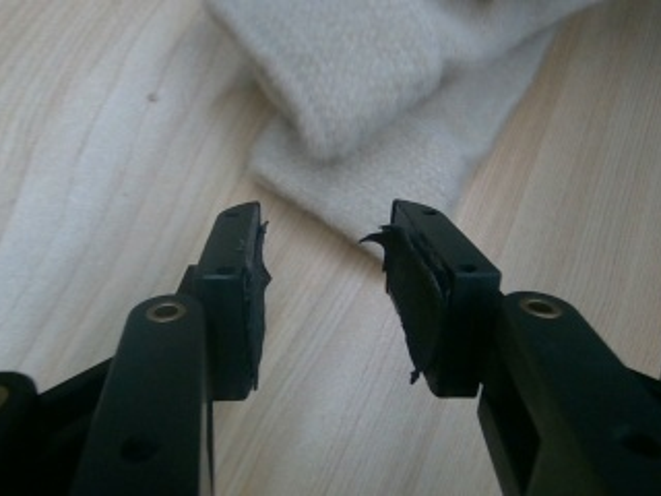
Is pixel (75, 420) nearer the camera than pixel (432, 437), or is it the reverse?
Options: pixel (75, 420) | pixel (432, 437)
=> pixel (75, 420)
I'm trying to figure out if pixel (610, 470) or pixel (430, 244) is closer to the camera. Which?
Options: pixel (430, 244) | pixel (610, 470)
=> pixel (610, 470)
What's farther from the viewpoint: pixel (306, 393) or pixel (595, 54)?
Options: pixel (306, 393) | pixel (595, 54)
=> pixel (595, 54)
